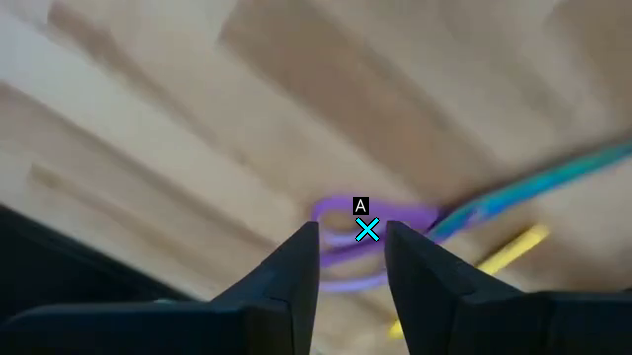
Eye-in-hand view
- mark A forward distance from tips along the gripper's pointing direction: 8 cm.
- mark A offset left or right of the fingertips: Right by 2 cm.
